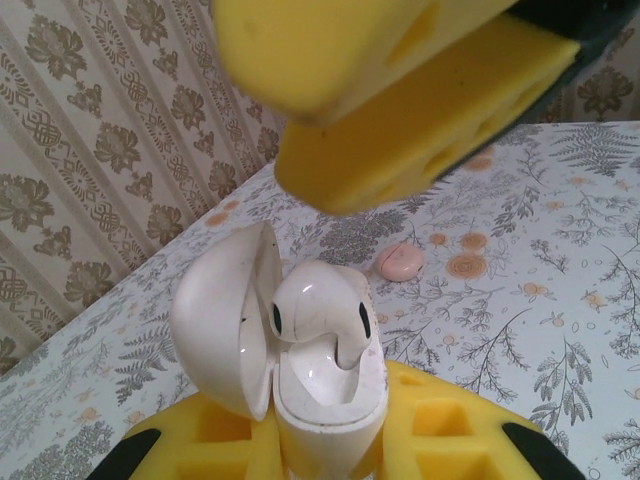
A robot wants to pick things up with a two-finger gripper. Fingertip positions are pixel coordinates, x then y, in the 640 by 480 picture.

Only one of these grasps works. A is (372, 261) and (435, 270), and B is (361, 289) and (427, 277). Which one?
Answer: A

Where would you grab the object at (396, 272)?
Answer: [[370, 273], [434, 260]]

